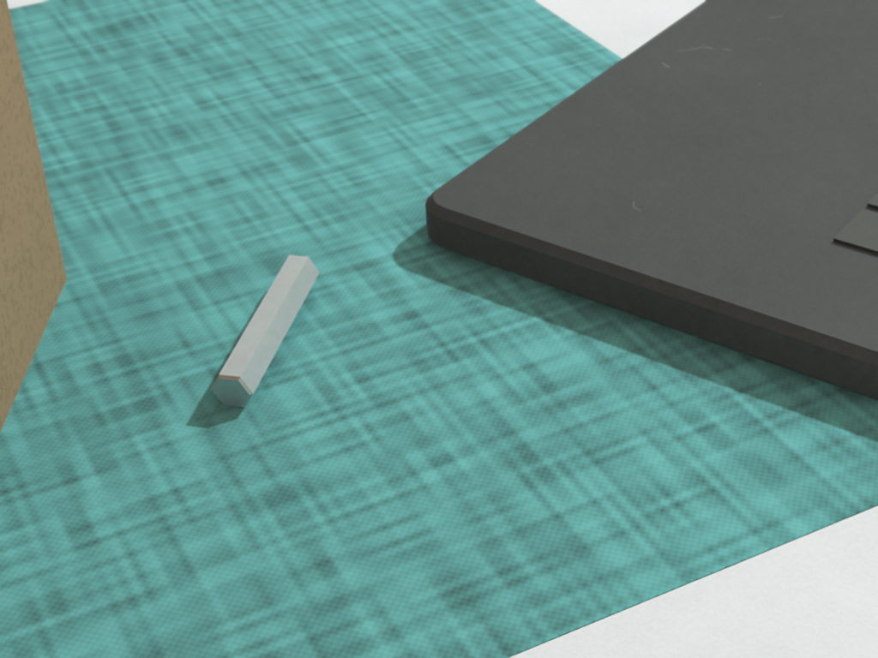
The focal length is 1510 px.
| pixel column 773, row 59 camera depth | 43.0 cm |
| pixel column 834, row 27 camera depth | 44.6 cm |
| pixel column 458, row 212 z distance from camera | 36.6 cm |
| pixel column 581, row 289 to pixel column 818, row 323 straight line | 5.7 cm |
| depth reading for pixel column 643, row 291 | 34.0 cm |
